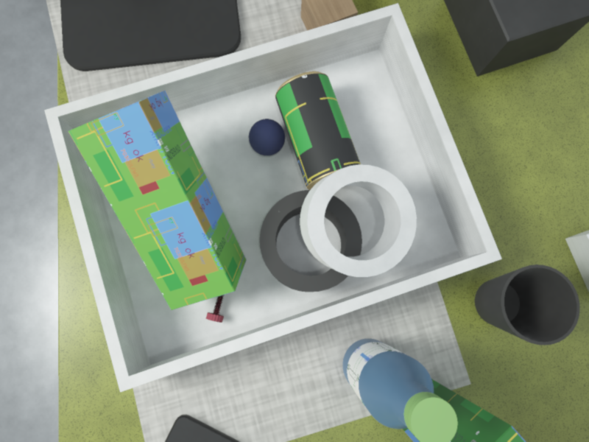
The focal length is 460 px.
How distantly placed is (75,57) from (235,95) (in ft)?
0.661

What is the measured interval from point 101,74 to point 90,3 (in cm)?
9.1

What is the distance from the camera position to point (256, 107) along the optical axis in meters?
0.561

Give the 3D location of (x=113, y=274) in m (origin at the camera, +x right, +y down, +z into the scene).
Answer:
(-0.195, 0.057, 0.489)

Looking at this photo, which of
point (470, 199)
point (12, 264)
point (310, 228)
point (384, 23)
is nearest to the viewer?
point (310, 228)

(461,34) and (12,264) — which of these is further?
(12,264)

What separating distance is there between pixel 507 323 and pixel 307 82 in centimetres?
32.0

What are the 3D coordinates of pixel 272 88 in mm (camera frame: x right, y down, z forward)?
(-27, -164, 566)

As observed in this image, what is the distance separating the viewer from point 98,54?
561 mm

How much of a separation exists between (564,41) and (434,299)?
13.96 inches

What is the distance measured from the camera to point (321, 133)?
1.604ft

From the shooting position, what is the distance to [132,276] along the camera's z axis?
526 mm

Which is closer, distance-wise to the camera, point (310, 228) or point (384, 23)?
point (310, 228)

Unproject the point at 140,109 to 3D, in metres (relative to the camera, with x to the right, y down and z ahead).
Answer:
(-0.130, -0.094, 0.385)

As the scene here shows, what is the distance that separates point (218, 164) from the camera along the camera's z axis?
1.802 ft

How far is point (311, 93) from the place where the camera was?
49.6cm

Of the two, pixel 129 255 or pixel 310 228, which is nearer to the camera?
pixel 310 228

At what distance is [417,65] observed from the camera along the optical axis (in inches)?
19.56

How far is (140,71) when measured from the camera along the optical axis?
22.40 inches

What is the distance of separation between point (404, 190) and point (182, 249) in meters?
0.221

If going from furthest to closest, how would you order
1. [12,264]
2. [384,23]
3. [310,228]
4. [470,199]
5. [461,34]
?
[12,264] → [461,34] → [384,23] → [470,199] → [310,228]

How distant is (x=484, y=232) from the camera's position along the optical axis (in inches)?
18.47

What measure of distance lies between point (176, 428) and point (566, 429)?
17.13 inches
